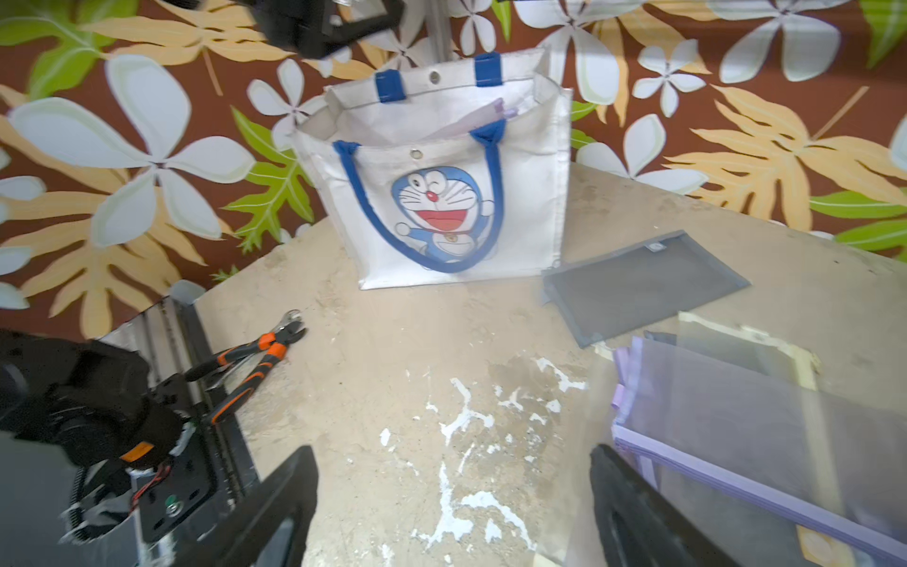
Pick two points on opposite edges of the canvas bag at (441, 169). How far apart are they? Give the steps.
True size ≈ 30.3 cm
Edge pixels: (312, 181), (569, 158)
Size in the image = √((569 - 312)² + (181 - 158)²) = 258 px
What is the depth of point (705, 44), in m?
0.428
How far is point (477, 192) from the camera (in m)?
0.380
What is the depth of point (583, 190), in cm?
59.1
